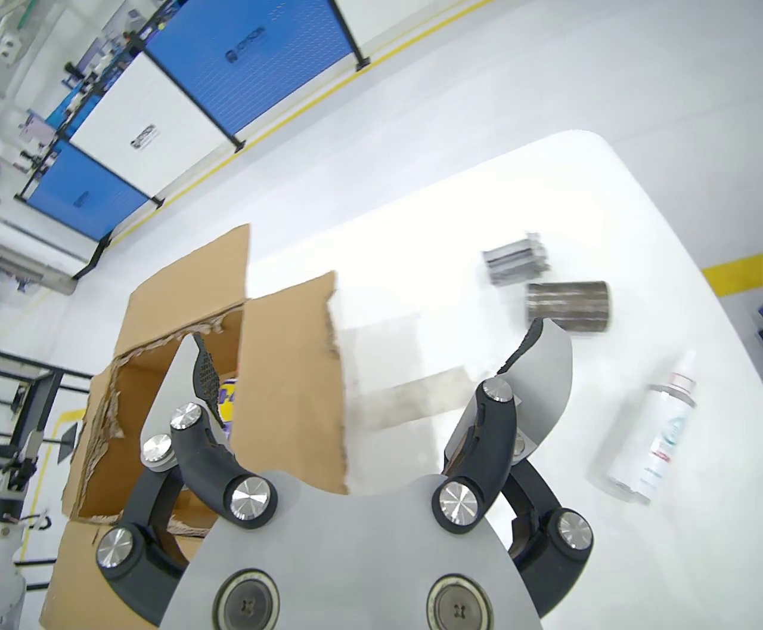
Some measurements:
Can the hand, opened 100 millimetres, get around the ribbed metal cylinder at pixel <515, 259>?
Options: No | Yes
Yes
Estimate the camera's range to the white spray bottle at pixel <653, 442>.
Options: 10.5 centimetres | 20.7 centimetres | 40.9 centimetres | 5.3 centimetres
20.7 centimetres
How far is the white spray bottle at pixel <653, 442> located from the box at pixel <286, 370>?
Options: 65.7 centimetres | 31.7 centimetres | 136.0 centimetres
31.7 centimetres
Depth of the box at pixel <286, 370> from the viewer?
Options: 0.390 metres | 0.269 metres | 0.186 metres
0.269 metres
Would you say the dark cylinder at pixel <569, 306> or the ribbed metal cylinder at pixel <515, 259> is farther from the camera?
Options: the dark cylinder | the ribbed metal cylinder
the ribbed metal cylinder
